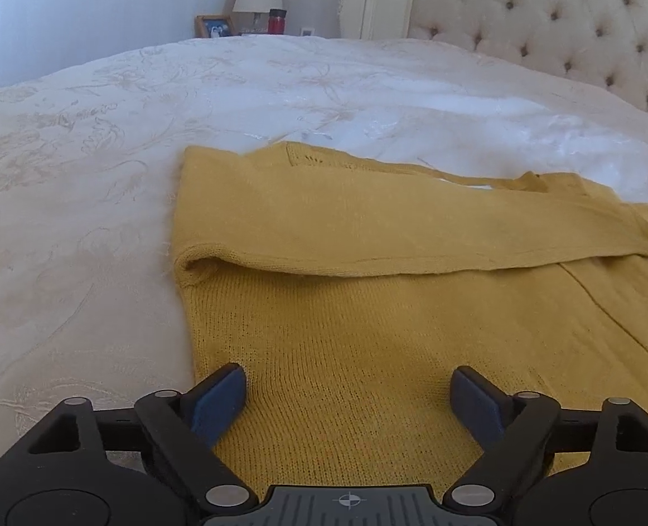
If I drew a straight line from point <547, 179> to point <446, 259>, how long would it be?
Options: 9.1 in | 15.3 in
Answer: 9.1 in
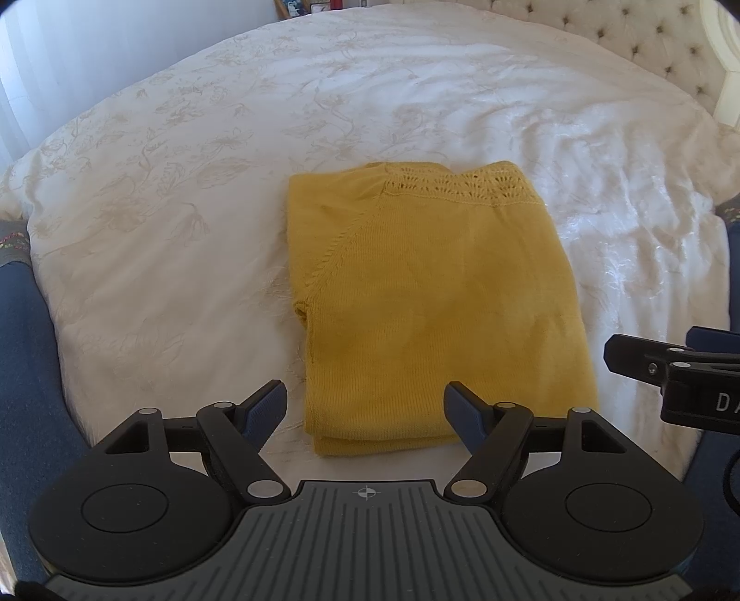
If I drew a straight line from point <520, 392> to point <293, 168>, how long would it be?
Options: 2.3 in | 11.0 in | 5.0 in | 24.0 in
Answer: 11.0 in
